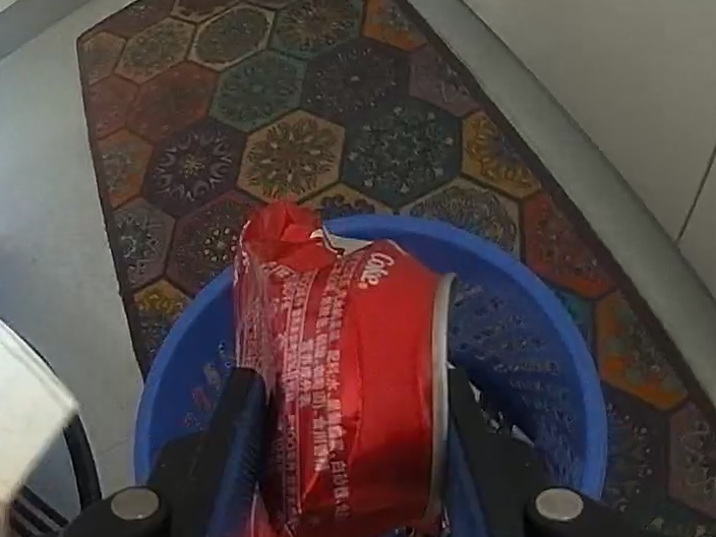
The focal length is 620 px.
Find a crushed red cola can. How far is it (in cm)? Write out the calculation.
Pixel: (341, 325)
Opposite edges: (271, 407), (446, 408)
Apparent span = √((446 − 271)² + (408 − 407)²) = 175 px
Physical span ≈ 2.9 cm
Depth = focal length × physical span ÷ apparent span = 620 × 2.9 ÷ 175 = 10.3 cm
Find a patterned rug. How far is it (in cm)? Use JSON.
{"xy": [273, 73], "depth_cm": 75.0}
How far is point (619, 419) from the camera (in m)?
0.46
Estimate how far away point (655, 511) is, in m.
0.42
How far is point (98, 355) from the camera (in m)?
0.63
